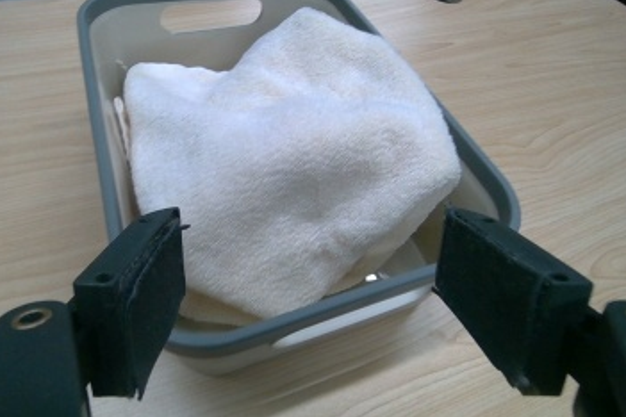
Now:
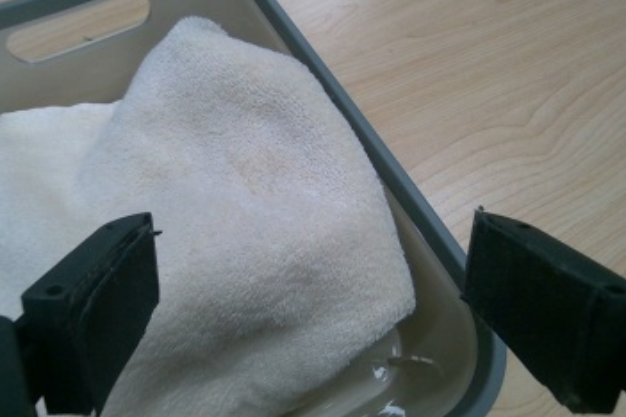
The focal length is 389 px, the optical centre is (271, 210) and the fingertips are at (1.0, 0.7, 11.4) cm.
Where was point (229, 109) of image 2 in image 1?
[333, 60]
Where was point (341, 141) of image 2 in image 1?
[413, 80]
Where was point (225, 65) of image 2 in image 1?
[335, 32]
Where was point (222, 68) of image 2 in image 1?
[332, 34]
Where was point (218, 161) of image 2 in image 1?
[323, 88]
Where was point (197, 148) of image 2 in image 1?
[307, 82]
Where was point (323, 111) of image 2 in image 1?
[401, 64]
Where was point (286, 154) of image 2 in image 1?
[373, 87]
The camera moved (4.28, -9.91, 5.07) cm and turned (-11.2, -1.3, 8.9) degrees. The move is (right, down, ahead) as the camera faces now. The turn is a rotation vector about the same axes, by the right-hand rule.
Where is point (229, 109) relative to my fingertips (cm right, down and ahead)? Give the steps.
In image 1: (333, 60)
Lens distortion: small
Without the rotation = (333, 60) rotated by (11.2, 1.3, -8.9) degrees = (316, -46)
Disparity in y = -46 - 109 = -155 px
Pixels from centre = -46 - 210 = -256 px
Depth = (focal length * move down - pixels from centre * move ahead) / disparity = (389 * (-9.91) - (-256) * 5.07) / (-155) = (-3854.99 - (-1297.92)) / (-155) = -2557.07 / (-155) = 16.5 cm
Right of the camera = (x - centre x) * depth / focal length = (229 - 271) * 16.5 / 389 = -1.8 cm
Down from the camera = (y - centre y) * depth / focal length = (109 - 210) * 16.5 / 389 = -4.3 cm
From the fingertips = (right, down, depth) - fingertips = (-1.8, -4.3, 16.5) - (1.0, 0.7, 11.4) = (-2.8, -5.0, 5.1) cm
Is that point where the fingertips would close? no
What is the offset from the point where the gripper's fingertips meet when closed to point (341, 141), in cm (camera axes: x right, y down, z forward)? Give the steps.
In image 1: (413, 80)
Lens distortion: small
Without the rotation = (413, 80) rotated by (11.2, 1.3, -8.9) degrees = (407, -37)
Disparity in y = -37 - 141 = -178 px
Pixels from centre = -37 - 210 = -247 px
Depth = (focal length * move down - pixels from centre * move ahead) / disparity = (389 * (-9.91) - (-247) * 5.07) / (-178) = (-3854.99 - (-1252.29)) / (-178) = -2602.7 / (-178) = 14.6 cm
Right of the camera = (x - centre x) * depth / focal length = (341 - 271) * 14.6 / 389 = 2.6 cm
Down from the camera = (y - centre y) * depth / focal length = (141 - 210) * 14.6 / 389 = -2.6 cm
From the fingertips = (right, down, depth) - fingertips = (2.6, -2.6, 14.6) - (1.0, 0.7, 11.4) = (1.6, -3.3, 3.2) cm
Is that point where the fingertips would close? no
